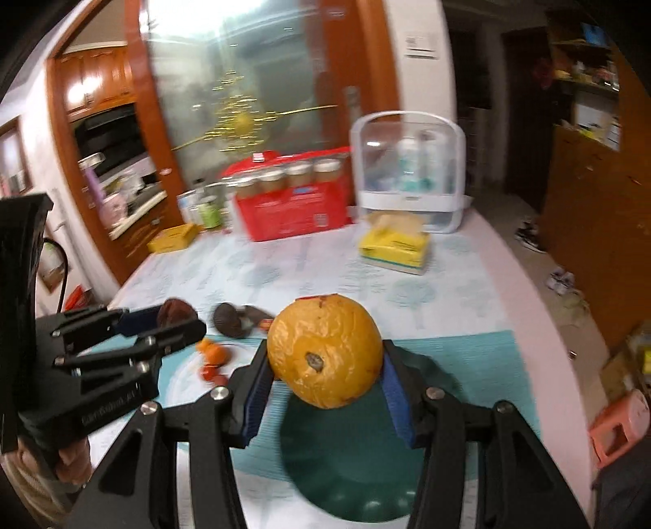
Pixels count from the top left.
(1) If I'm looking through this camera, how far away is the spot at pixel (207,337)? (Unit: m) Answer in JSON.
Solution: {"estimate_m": 0.430}
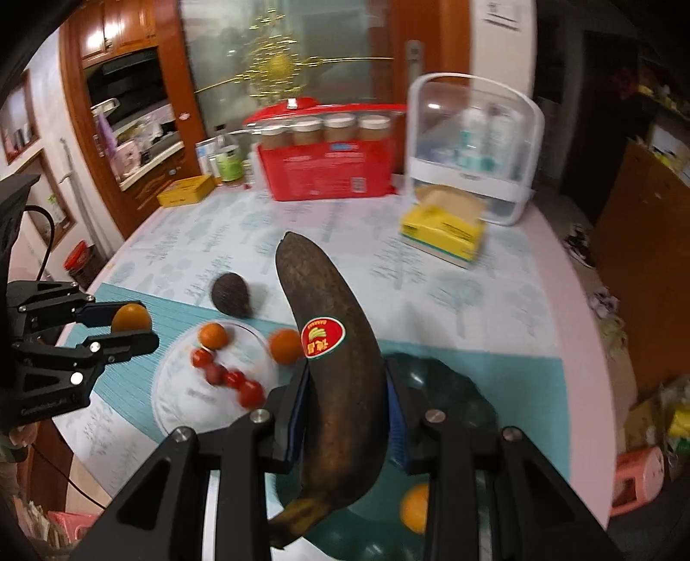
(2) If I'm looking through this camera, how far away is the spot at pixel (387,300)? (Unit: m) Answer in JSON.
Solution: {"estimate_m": 0.378}
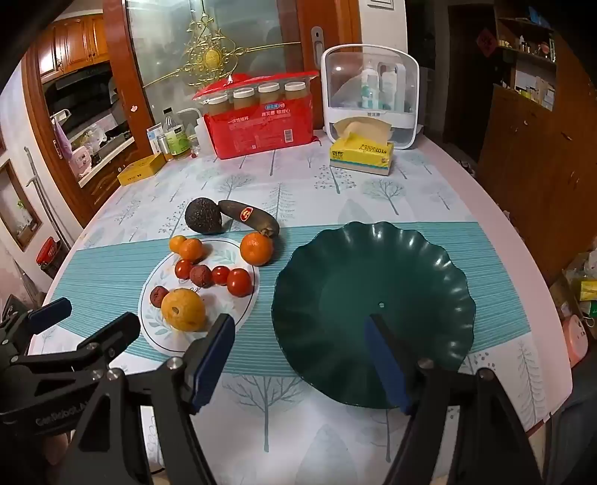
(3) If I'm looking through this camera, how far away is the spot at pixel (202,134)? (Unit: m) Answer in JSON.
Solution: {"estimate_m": 0.597}
